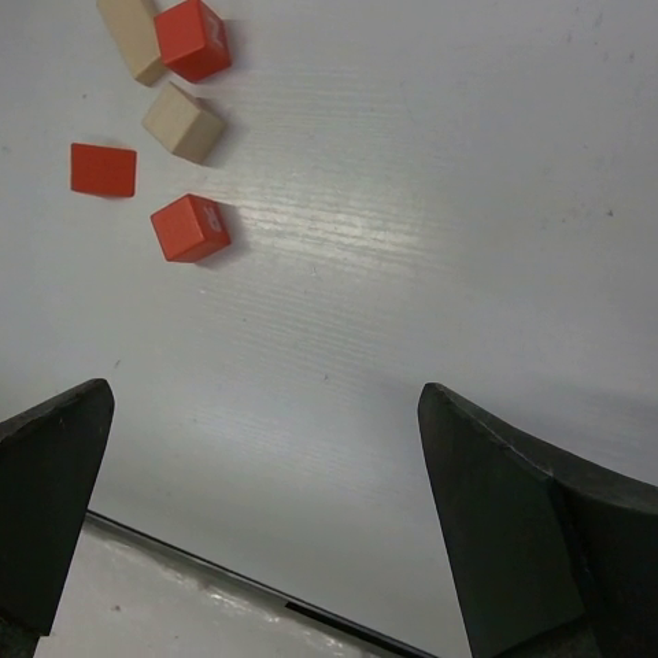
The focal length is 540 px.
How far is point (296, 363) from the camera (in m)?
0.31
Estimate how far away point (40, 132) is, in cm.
37.0
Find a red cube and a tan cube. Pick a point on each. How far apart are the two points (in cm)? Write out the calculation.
Red cube: at (193, 44), depth ≈ 29.0 cm
Tan cube: at (178, 119), depth ≈ 29.6 cm
Offset in the image plane ≈ 4.0 cm
Depth offset = 29.6 − 29.0 = 0.6 cm
Straight-line distance = √(offset in the image plane² + depth offset²) = √(4.0² + 0.6²) = 4.0 cm
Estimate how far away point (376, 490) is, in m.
0.30
